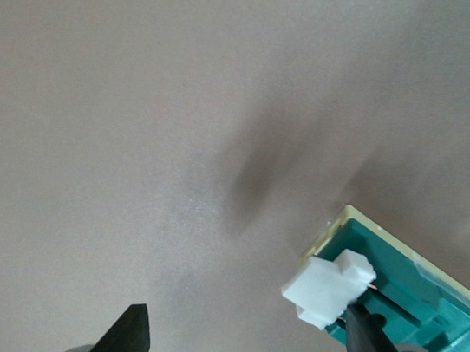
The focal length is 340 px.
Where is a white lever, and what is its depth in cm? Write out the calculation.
Position in the image: (329, 290)
Edges: (306, 261), (348, 303)
Size in pixels = √((348 − 306)² + (303 − 261)²) = 59 px
Actual size ≈ 2.6 cm
Distance = focal length × actual size / size in pixels = 340 × 2.6 / 59 = 15.0 cm
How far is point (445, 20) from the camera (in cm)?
14.2
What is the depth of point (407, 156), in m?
0.163
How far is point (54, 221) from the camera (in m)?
0.208
